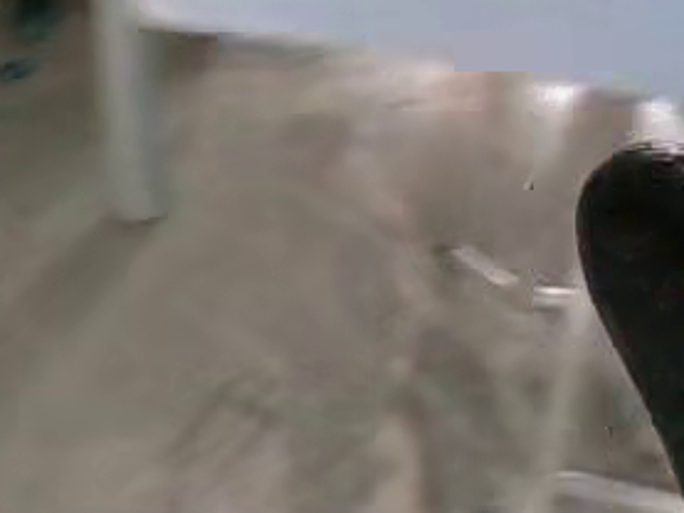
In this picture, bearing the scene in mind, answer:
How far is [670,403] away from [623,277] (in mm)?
12

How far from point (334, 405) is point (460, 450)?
0.13m

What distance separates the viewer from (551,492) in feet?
2.76

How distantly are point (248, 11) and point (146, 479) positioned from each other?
738 millimetres

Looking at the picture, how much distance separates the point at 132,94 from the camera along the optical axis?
112.8cm

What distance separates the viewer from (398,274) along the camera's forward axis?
116.5 cm

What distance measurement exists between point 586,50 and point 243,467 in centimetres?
75.1

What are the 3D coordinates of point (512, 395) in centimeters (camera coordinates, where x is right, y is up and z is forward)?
(16.6, -13.6, 104.6)

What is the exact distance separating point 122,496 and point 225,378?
165 mm

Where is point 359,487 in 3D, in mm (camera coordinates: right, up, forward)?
(14, -211, 965)

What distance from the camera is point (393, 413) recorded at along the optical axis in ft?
3.36

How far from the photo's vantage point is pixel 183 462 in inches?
38.34

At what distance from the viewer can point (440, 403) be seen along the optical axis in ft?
3.40

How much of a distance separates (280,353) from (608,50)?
2.677ft

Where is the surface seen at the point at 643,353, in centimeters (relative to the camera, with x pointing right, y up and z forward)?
(2.6, -0.8, 9.2)

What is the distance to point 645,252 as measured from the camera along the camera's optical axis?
92 mm

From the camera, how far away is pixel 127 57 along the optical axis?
3.610 feet

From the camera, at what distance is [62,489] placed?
946 mm
